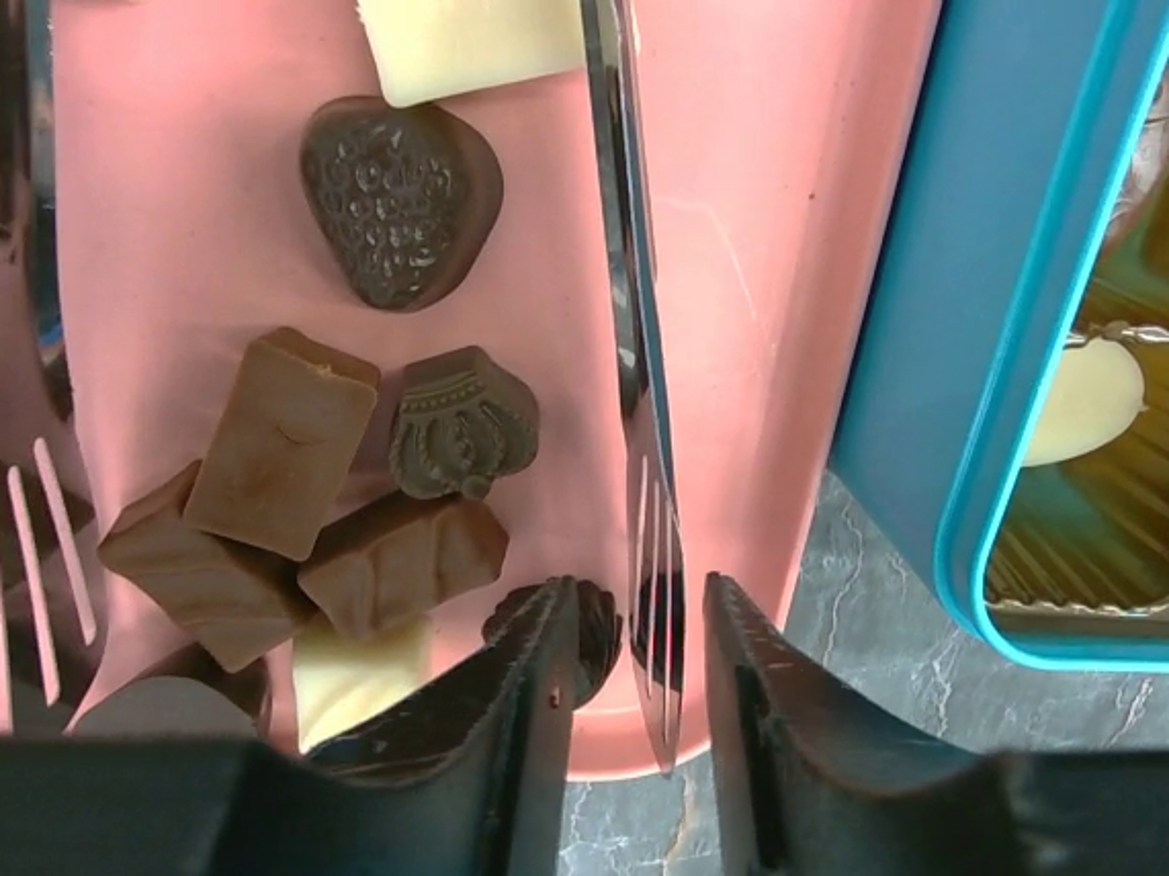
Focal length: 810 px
breadth of the chocolate seen at 402,183: 2.9 cm
measured depth of the tray seen at 781,103: 13.1 cm
the tray seen at 781,103–the chocolate seen at 402,183 distance: 6.3 cm
